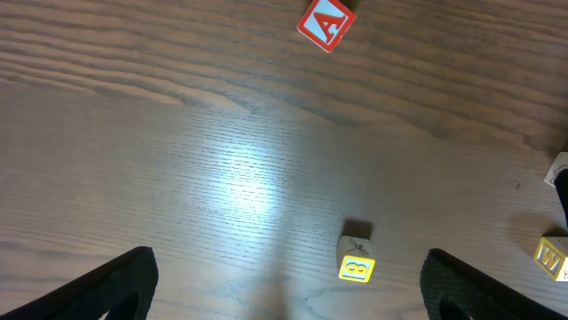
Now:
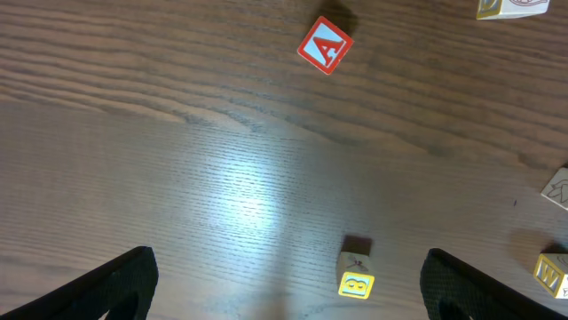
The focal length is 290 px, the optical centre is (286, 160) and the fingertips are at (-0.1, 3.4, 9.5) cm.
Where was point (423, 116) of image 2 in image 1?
[427, 96]
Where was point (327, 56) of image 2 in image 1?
[328, 33]
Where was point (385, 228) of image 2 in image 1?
[386, 212]
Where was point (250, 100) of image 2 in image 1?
[249, 81]
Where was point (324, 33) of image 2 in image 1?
[325, 7]
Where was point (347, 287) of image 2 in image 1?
[347, 271]
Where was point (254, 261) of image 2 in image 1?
[253, 246]
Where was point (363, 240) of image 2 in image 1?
[364, 224]
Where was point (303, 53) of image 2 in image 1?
[303, 30]
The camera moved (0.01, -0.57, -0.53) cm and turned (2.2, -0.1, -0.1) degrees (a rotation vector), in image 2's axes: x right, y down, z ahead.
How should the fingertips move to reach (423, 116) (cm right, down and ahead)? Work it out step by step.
Same point in image 1: (427, 96)
Lens distortion: small
Corrected for the turn = (427, 96) rotated by (-2.2, 0.1, 0.1) degrees = (427, 108)
Parallax in y = 108 − 116 = -8 px, too small to triangulate
Estimated depth ≈ 24.7 cm
Right of the camera = (x − centre x) × depth ÷ focal length = (423 − 286) × 24.7 ÷ 290 = 11.7 cm
Down from the camera = (y − centre y) × depth ÷ focal length = (116 − 160) × 24.7 ÷ 290 = -3.7 cm
Offset = (right, down, depth) − fingertips = (11.7, -3.7, 24.7) − (-0.1, 3.4, 9.5) = (11.8, -7.1, 15.2) cm
Would closing now pinch that exact spot? no
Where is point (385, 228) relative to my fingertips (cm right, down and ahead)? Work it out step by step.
Same point in image 1: (386, 212)
Lens distortion: small
Corrected for the turn = (386, 212) rotated by (-2.2, 0.1, 0.1) degrees = (387, 224)
Parallax in y = 224 − 228 = -4 px, too small to triangulate
Estimated depth ≈ 28.8 cm
Right of the camera = (x − centre x) × depth ÷ focal length = (385 − 286) × 28.8 ÷ 290 = 9.8 cm
Down from the camera = (y − centre y) × depth ÷ focal length = (228 − 160) × 28.8 ÷ 290 = 6.8 cm
Offset = (right, down, depth) − fingertips = (9.8, 6.8, 28.8) − (-0.1, 3.4, 9.5) = (9.9, 3.4, 19.3) cm
Would closing now pinch that exact spot? no
